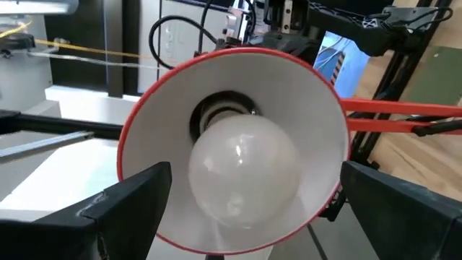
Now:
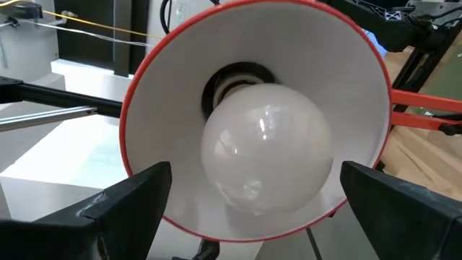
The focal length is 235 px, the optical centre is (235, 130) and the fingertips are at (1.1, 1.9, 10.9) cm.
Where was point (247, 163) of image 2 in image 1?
[228, 184]
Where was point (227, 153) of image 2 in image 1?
[210, 176]
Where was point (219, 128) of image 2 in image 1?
[203, 154]
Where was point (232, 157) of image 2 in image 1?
[215, 179]
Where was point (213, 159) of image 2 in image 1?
[199, 180]
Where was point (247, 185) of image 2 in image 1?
[231, 204]
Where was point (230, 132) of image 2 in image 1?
[213, 158]
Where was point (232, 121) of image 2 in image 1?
[214, 148]
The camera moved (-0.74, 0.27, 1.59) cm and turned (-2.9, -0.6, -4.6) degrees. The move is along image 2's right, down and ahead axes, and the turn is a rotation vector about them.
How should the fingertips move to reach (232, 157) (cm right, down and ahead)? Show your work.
Same point in image 1: (215, 179)
Lens distortion: small, but the parallax is too slight for a reliable depth
Estimated depth ≈ 10.6 cm
Right of the camera = (x - centre x) * depth / focal length = (232 - 235) * 10.6 / 235 = -0.1 cm
Down from the camera = (y - centre y) * depth / focal length = (157 - 130) * 10.6 / 235 = 1.2 cm
From the fingertips = (right, down, depth) - fingertips = (-0.1, 1.2, 10.6) - (1.1, 1.9, 10.9) = (-1.2, -0.7, -0.3) cm
Between the fingers? yes
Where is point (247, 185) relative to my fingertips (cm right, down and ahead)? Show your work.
Same point in image 1: (231, 204)
Lens distortion: small, but the parallax is too slight for a reliable depth
Estimated depth ≈ 10.4 cm
Right of the camera = (x - centre x) * depth / focal length = (247 - 235) * 10.4 / 235 = 0.5 cm
Down from the camera = (y - centre y) * depth / focal length = (185 - 130) * 10.4 / 235 = 2.4 cm
From the fingertips = (right, down, depth) - fingertips = (0.5, 2.4, 10.4) - (1.1, 1.9, 10.9) = (-0.6, 0.5, -0.5) cm
Between the fingers? yes
